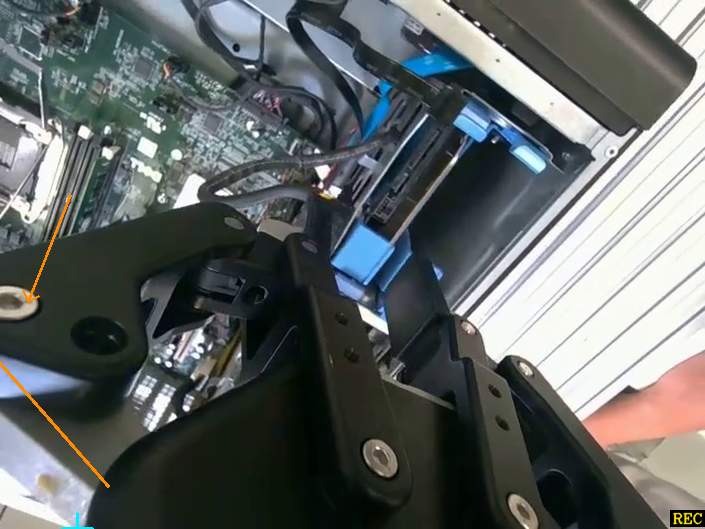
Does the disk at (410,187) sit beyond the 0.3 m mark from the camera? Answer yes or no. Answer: no
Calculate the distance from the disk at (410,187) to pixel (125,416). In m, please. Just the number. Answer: 0.165
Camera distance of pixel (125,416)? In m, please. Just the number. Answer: 0.068
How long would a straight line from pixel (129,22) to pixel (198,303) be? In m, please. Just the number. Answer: 0.290
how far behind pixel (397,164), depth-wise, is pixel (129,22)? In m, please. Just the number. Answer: 0.091
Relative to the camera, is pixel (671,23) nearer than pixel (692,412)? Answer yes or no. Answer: yes
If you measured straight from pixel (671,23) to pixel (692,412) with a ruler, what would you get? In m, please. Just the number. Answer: 0.484
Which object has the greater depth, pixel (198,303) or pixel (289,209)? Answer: pixel (289,209)
